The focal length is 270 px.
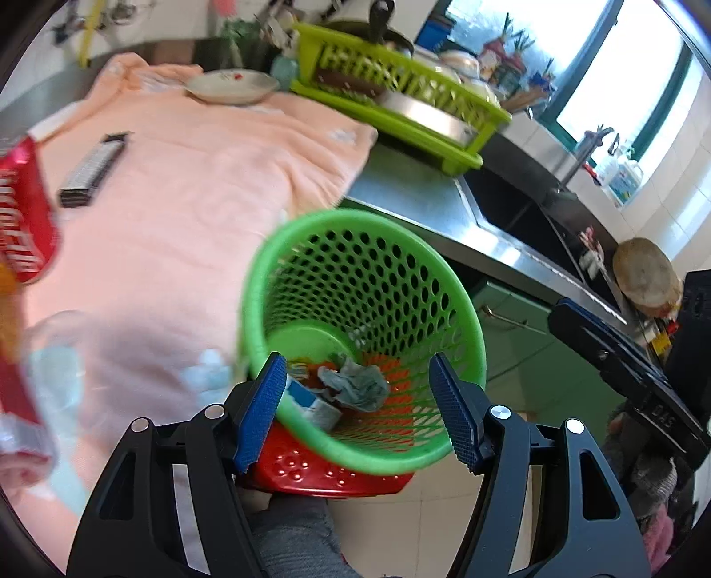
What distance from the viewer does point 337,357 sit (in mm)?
445

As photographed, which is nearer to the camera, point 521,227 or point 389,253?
point 389,253

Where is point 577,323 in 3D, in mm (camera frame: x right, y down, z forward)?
(115, 19, 109)

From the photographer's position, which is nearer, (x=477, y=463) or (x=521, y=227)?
(x=477, y=463)

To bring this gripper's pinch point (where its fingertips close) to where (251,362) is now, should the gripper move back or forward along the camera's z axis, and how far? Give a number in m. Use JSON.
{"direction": "forward", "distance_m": 0.043}

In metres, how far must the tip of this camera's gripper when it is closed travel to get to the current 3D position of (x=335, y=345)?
0.358

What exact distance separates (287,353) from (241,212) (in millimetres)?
274

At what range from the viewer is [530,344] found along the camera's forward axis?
551 millimetres

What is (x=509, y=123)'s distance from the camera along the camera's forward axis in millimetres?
625

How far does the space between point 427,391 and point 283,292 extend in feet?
0.729

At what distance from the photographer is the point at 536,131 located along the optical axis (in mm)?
624

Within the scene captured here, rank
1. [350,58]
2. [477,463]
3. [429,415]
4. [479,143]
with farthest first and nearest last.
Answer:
[479,143] > [350,58] > [429,415] > [477,463]

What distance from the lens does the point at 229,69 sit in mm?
423

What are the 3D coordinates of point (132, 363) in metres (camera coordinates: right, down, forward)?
(-0.135, 0.045, 0.118)

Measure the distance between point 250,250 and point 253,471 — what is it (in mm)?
345

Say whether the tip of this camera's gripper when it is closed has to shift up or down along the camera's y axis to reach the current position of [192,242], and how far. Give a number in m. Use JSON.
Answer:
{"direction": "up", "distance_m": 0.070}

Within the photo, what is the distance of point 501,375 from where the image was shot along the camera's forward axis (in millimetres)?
691

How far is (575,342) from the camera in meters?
0.109

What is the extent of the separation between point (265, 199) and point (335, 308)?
0.233 metres

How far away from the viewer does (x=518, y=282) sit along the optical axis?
0.400 meters

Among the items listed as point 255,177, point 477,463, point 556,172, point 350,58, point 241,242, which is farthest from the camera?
point 556,172

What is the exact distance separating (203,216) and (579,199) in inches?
45.42

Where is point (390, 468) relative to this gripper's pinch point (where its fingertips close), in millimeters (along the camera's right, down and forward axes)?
(25, 102, 44)

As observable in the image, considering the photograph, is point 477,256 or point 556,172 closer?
point 477,256

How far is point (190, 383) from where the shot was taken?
0.431 ft

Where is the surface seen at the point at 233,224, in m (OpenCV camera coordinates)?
(-0.105, -0.053, 0.211)

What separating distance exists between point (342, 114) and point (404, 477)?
627 millimetres
